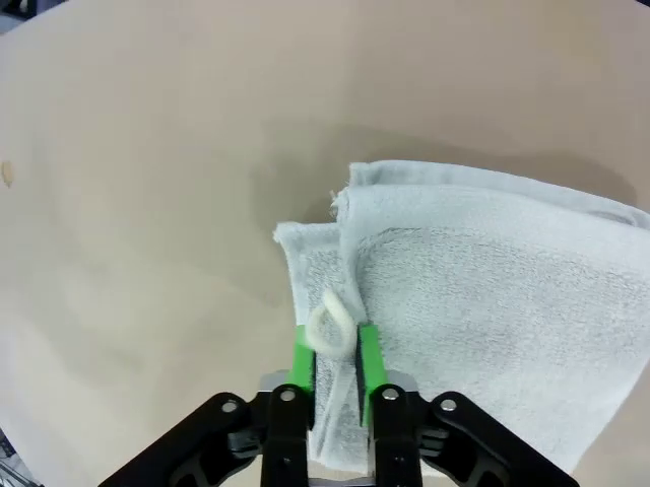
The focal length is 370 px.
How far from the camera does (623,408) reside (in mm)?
174

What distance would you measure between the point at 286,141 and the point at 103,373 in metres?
0.22

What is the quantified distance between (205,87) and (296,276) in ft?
0.31

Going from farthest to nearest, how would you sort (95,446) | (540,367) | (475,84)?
(95,446) > (540,367) > (475,84)

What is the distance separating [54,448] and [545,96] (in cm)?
55.5

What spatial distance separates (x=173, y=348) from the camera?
0.20 meters

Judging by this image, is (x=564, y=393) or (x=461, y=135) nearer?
(x=461, y=135)

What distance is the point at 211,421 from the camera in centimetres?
9.1

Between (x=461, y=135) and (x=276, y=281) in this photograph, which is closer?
(x=461, y=135)

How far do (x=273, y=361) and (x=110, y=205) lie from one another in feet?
0.41

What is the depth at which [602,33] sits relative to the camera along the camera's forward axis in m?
0.11

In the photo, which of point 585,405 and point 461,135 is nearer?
point 461,135

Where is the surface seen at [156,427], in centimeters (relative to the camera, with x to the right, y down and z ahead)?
(-13.0, 13.5, 23.9)

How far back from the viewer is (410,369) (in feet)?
0.53

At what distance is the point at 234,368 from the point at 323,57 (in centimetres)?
17.0

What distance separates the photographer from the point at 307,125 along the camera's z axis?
14.9 cm

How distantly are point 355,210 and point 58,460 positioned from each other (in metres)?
0.48

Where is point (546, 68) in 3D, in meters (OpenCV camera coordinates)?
(0.095, -0.079, 0.124)

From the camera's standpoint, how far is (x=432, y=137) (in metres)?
0.14

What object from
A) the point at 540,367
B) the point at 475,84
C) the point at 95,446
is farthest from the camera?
the point at 95,446

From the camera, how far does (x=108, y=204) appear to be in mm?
176

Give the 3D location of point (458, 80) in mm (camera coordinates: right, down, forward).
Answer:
(54, -71, 134)

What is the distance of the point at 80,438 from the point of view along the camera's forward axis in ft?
0.92
